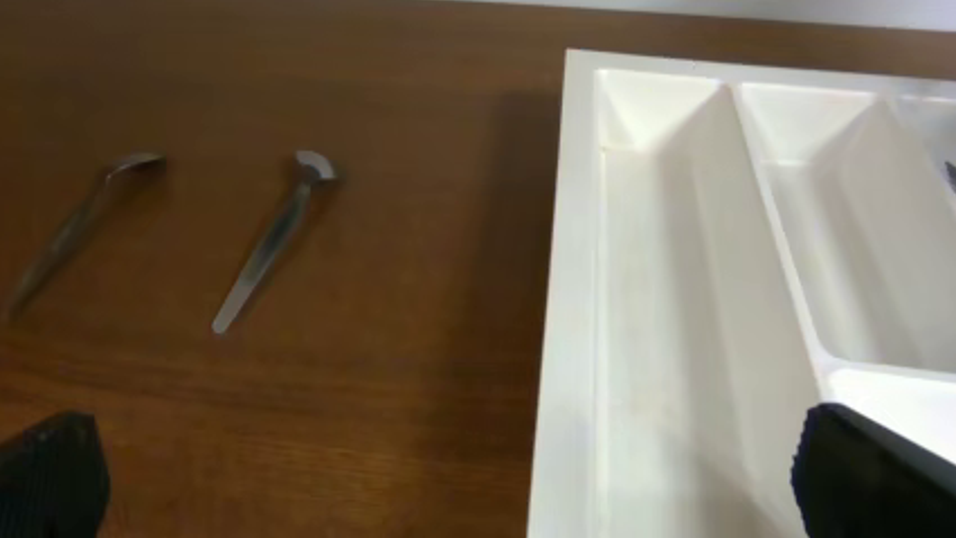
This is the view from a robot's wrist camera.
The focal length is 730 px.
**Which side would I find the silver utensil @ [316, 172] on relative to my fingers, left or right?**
left

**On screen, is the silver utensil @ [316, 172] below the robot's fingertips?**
no

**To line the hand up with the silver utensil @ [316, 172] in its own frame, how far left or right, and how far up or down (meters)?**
0.080 left, 0.101 down

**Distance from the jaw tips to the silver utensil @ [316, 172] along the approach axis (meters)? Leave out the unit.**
0.303

